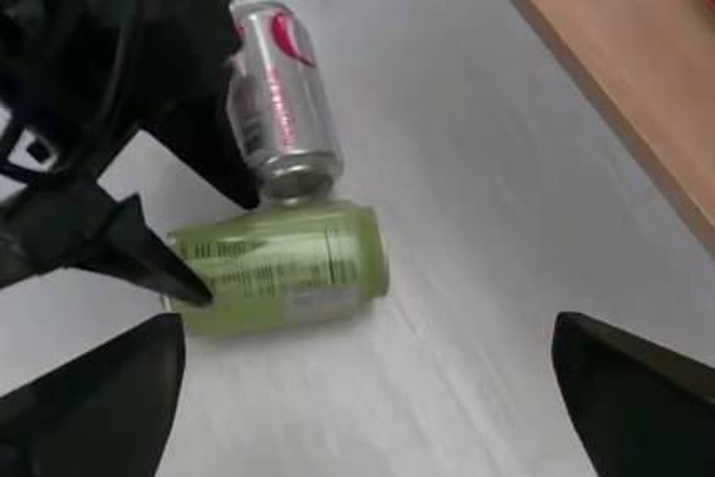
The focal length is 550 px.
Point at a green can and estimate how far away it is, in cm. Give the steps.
Position in the image: (288, 264)
Opposite edges: (268, 212), (285, 325)
Apparent size = sqrt((285 - 268)^2 + (325 - 212)^2) = 114 px
Real size ≈ 6.5 cm
Distance = focal length * real size / apparent size = 550 * 6.5 / 114 = 31.4 cm
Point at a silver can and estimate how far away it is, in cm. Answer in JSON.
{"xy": [278, 104], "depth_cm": 31.9}
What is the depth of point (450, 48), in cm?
41.7
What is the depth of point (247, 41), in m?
0.329
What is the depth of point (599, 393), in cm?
9.2
